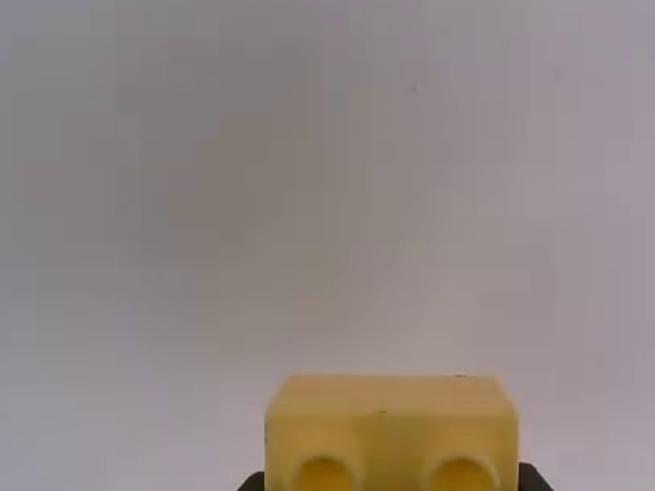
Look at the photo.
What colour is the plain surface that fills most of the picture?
The surface is a pale grey.
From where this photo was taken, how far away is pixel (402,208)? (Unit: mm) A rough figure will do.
About 143 mm.
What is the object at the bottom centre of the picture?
It is a yellow toy building block with two round studs facing the camera.
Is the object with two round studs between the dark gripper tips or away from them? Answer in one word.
Between
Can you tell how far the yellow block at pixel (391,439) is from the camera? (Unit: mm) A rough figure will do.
About 77 mm from the camera.
